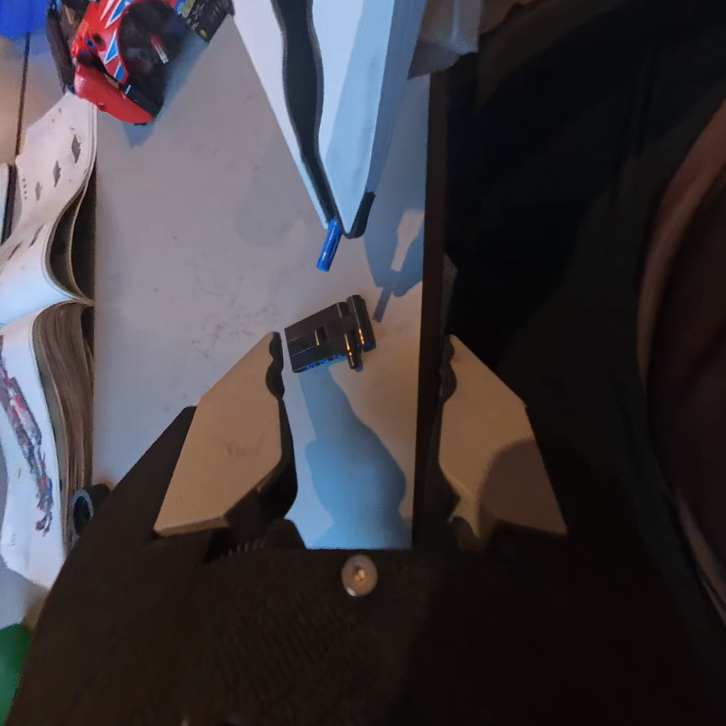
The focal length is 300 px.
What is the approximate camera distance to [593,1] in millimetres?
186

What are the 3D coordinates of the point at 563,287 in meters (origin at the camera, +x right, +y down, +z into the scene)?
(0.120, -0.045, 0.183)

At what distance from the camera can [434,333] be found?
0.448ft

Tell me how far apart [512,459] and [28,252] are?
0.41 meters

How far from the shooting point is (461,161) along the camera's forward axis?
21.6cm

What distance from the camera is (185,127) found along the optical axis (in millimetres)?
228

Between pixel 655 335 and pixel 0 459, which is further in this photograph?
pixel 0 459

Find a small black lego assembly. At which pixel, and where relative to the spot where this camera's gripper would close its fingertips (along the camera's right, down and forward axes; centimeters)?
(328,337), offset (-1.7, 0.3, -0.4)

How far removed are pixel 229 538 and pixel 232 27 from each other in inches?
12.18

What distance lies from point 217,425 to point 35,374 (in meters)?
0.28

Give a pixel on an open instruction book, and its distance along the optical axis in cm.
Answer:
(43,244), 26.3 cm

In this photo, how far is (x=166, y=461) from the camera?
0.07m

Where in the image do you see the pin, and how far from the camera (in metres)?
(327, 245), 0.106 metres

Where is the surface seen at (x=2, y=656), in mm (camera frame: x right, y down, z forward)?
(-321, 261, 271)

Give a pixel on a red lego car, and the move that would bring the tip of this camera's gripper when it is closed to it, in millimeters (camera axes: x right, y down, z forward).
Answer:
[114,67], offset (-176, -194, 63)

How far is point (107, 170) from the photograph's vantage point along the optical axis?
28.6 cm

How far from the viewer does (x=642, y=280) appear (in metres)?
0.16

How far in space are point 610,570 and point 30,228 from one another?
50.9cm

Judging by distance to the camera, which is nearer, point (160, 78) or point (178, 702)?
point (178, 702)

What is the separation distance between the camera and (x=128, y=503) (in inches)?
2.53

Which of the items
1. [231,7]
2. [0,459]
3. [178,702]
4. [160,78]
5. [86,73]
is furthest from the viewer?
[0,459]
